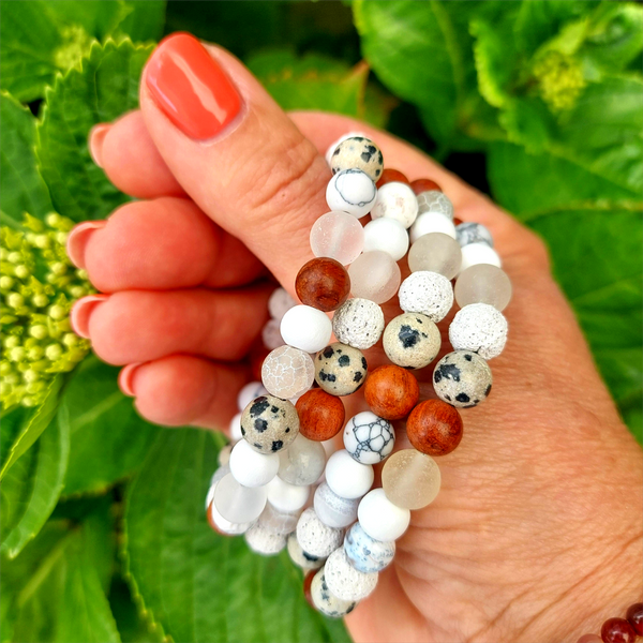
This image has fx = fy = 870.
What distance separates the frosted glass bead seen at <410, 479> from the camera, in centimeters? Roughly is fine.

roughly 15 centimeters

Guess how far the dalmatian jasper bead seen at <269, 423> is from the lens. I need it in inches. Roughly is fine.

roughly 6 inches

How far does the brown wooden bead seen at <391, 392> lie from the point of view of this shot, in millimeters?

roughly 144 millimeters

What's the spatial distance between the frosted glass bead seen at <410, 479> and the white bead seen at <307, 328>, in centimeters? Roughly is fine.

roughly 3 centimeters

